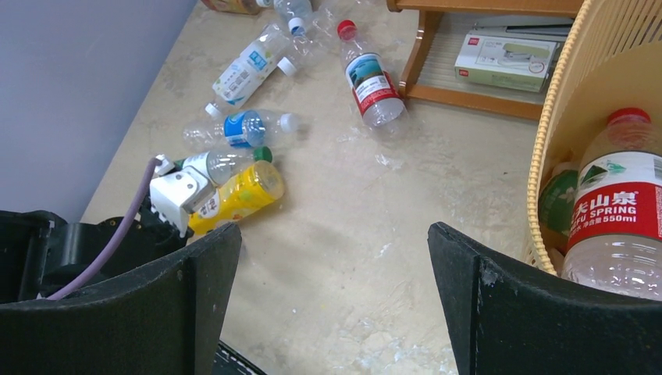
how far away is the surface at x=254, y=47 from the camera in this shot
(A) 602 millimetres (B) 361 millimetres (C) 216 millimetres (D) 1006 millimetres

A

What's the z-distance of the surface at x=280, y=255 from the camera?
(A) 1122 millimetres (B) 2360 millimetres (C) 253 millimetres (D) 533 millimetres

D

Which is further into the scene, the surface at x=489, y=205 or the surface at x=273, y=187?
(A) the surface at x=489, y=205 (B) the surface at x=273, y=187

B

So how far away from us is the surface at x=42, y=151 in this picture?
(A) 685 millimetres (B) 1200 millimetres

A

